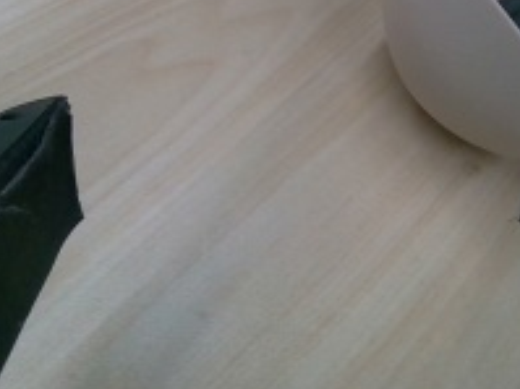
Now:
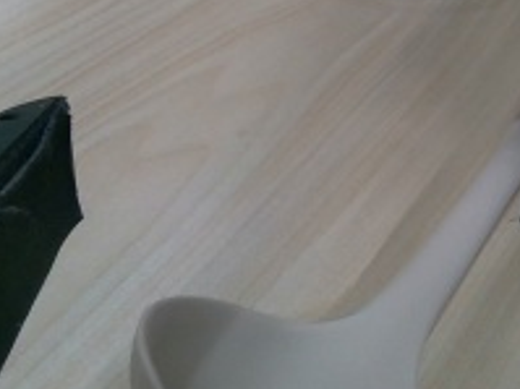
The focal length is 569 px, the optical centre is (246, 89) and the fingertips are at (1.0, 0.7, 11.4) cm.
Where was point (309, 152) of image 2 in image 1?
[315, 73]
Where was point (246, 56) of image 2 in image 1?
out of view
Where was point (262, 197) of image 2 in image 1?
[267, 110]
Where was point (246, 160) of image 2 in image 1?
[252, 76]
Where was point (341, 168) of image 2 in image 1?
[346, 89]
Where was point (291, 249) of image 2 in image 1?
[294, 159]
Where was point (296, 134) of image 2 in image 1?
[302, 55]
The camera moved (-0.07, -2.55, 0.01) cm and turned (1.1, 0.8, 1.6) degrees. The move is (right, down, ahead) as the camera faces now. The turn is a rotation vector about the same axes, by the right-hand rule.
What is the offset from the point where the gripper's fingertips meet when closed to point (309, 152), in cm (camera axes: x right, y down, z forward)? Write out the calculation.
Same point in image 1: (315, 73)
Lens distortion: small
With the camera's turn undone = (315, 73) rotated by (-1.1, -0.8, -1.6) degrees = (307, 82)
Disparity in y = 82 - 152 = -70 px
Pixels from centre = 82 - 89 = -7 px
Depth = (focal length · move down - pixels from centre · move ahead) / disparity = (569 · (-2.55) - (-7) · 0.01) / (-70) = (-1450.95 - (-0.07)) / (-70) = -1450.88 / (-70) = 20.7 cm
Right of the camera = (x - centre x) · depth / focal length = (309 - 246) · 20.7 / 569 = 2.3 cm
Down from the camera = (y - centre y) · depth / focal length = (152 - 89) · 20.7 / 569 = 2.3 cm
From the fingertips = (right, down, depth) - fingertips = (2.3, 2.3, 20.7) - (1.0, 0.7, 11.4) = (1.3, 1.6, 9.3) cm
Between the fingers? no
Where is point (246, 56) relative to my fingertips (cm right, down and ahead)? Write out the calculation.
Same point in image 1: out of view, so can't triangulate
Depth by eye ≈ 22.9 cm
Right of the camera = (x - centre x) · depth / focal length = (246 - 246) · 22.9 / 569 = 0.0 cm
Down from the camera = (y - centre y) · depth / focal length = (56 - 89) · 22.9 / 569 = -1.3 cm
From the fingertips = (right, down, depth) - fingertips = (0.0, -1.3, 22.9) - (1.0, 0.7, 11.4) = (-1.0, -2.0, 11.5) cm
Between the fingers? no
